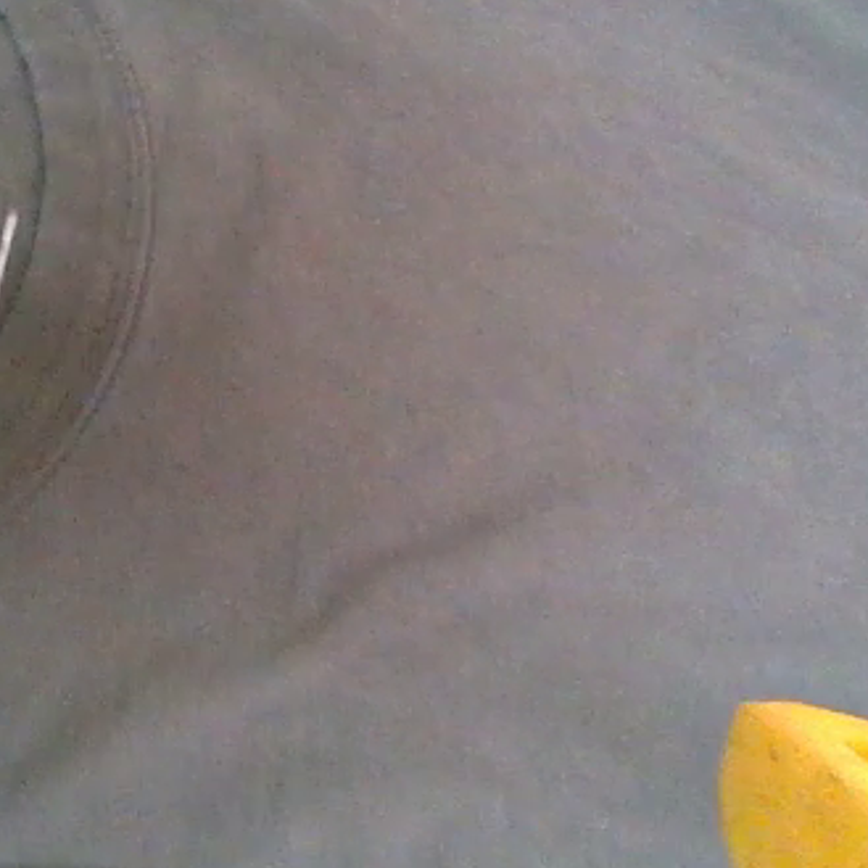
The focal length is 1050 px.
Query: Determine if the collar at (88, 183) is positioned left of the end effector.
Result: Yes
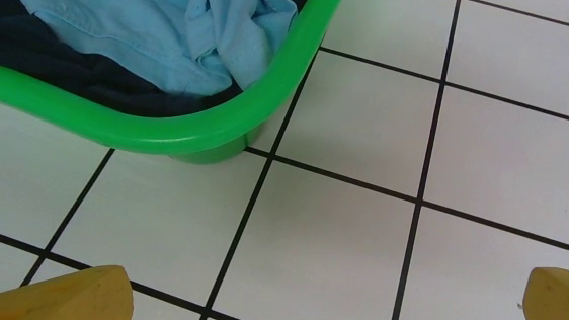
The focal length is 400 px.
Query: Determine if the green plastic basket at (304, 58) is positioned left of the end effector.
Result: Yes
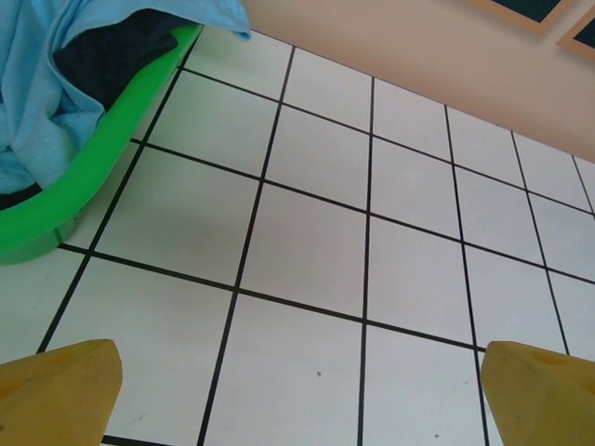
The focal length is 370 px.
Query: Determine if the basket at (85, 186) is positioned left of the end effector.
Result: Yes
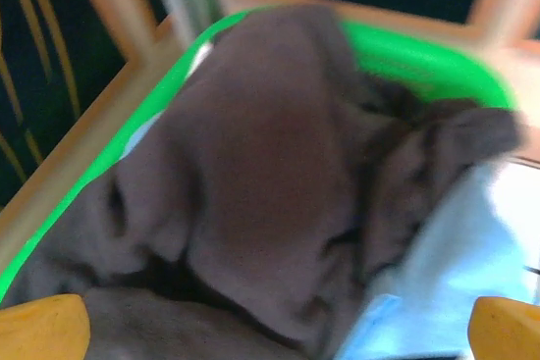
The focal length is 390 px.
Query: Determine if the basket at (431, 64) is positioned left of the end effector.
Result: No
